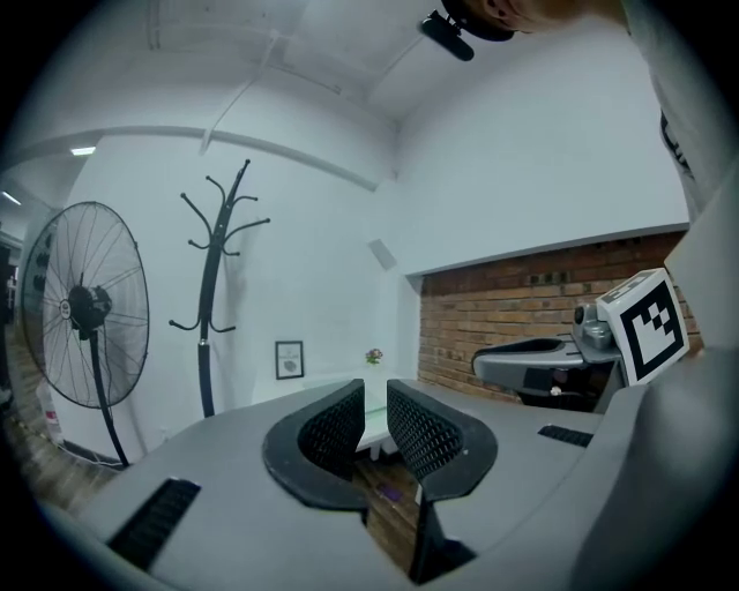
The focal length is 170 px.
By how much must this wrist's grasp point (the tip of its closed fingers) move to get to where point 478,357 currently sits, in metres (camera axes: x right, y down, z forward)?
(0.087, 0.005, 0.031)

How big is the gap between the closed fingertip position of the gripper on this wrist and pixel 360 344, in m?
1.075

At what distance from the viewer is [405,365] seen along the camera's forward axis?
114.4 cm

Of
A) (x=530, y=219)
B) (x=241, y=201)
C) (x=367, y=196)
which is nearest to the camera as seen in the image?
(x=530, y=219)

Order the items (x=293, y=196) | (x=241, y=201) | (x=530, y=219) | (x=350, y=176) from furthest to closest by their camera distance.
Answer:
(x=350, y=176)
(x=293, y=196)
(x=241, y=201)
(x=530, y=219)

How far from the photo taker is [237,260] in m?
0.777

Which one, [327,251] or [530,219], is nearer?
[530,219]

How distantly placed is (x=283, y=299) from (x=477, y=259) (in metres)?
1.029

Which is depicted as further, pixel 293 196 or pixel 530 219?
pixel 293 196

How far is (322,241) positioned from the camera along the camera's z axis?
3.463ft

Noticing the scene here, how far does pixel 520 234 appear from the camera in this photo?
605mm

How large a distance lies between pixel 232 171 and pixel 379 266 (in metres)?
1.157

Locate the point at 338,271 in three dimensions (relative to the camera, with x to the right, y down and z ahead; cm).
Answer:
(-22.3, -14.0, 110.2)

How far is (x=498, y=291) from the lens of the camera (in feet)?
2.621

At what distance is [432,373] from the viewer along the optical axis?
3.518ft

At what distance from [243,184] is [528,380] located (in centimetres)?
132.7

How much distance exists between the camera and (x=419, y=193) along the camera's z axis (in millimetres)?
1119

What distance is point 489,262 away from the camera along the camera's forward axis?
853 millimetres

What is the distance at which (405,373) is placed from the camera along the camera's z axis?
113.7cm

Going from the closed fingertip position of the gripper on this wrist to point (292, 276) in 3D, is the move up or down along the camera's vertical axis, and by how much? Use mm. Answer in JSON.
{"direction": "up", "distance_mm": 151}

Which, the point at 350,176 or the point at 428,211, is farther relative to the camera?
the point at 350,176

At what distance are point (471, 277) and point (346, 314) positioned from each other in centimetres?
79.1

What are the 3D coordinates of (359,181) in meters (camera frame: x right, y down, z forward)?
(-0.108, -0.859, 1.207)

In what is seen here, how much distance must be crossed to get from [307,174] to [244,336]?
3.548ft

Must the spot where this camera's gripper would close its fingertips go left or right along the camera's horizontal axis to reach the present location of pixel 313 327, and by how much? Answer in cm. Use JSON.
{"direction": "left", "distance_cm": 35.9}

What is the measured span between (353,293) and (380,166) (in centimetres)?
109.4

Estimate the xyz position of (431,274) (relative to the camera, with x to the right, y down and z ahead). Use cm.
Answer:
(40.3, -13.7, 119.1)
